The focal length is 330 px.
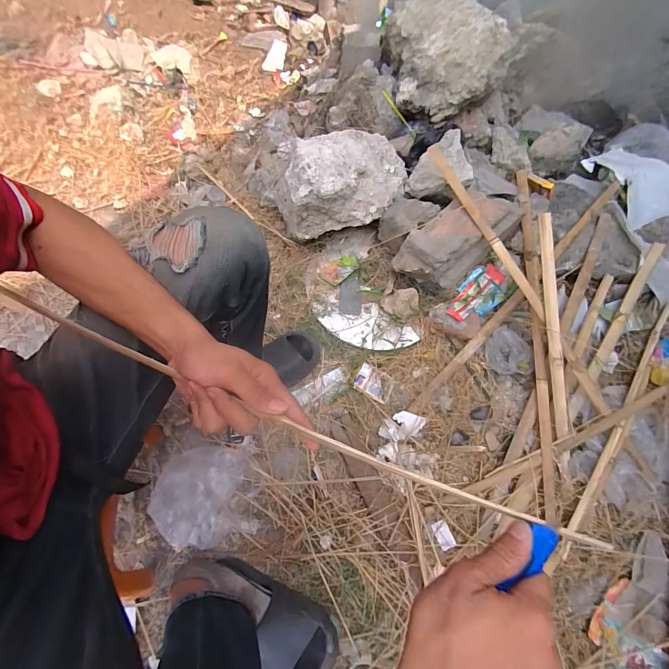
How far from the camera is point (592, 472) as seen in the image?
0.702 m

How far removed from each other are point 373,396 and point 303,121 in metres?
0.907

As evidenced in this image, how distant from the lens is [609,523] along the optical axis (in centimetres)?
70.9

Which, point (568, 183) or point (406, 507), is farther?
point (568, 183)

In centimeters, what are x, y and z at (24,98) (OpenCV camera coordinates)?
(-96.4, -73.4, 103.7)

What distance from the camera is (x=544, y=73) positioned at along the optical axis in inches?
42.11

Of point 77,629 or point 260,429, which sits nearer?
point 77,629

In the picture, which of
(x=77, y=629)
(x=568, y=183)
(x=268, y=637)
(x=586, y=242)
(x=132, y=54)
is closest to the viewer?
(x=77, y=629)

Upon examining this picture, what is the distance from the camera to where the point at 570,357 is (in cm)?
78.1

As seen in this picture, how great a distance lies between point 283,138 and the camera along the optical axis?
1.060 meters

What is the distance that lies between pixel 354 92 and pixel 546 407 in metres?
1.019

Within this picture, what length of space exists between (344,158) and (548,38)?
81.2 cm

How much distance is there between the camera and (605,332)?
85.4 centimetres

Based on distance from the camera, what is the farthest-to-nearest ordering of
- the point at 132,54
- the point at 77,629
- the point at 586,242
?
the point at 132,54 → the point at 586,242 → the point at 77,629

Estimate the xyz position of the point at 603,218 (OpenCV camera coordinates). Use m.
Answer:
(0.737, -0.317, 0.914)

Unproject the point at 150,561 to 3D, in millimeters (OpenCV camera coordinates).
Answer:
(-367, 452, 665)

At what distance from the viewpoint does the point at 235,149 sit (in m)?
1.029

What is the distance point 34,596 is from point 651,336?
126.9 cm

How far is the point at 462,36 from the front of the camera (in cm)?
88.2

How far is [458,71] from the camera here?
0.898 metres

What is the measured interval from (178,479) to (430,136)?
108.1cm

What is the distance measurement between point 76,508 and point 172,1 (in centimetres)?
171.8
